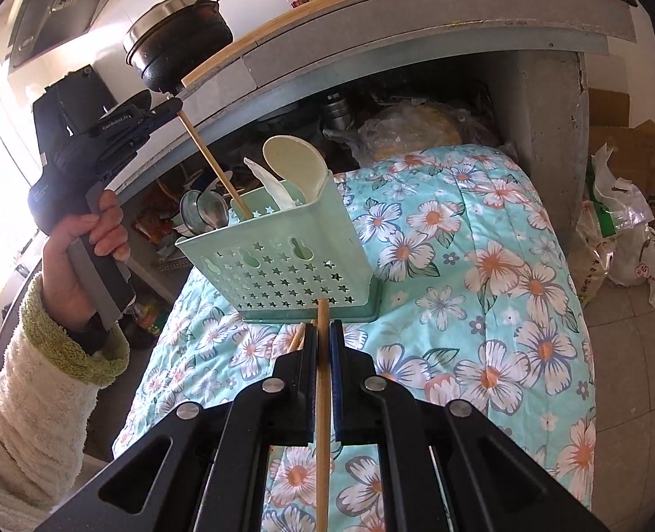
Looking through the camera, the spot at (x=384, y=383) is about 0.079m away.
Looking through the camera, the spot at (x=372, y=188) is about 0.424m away.
Looking through the camera, the spot at (x=301, y=86) is about 0.353m away.
Looking through the camera, the spot at (x=143, y=328) is about 1.106m away.
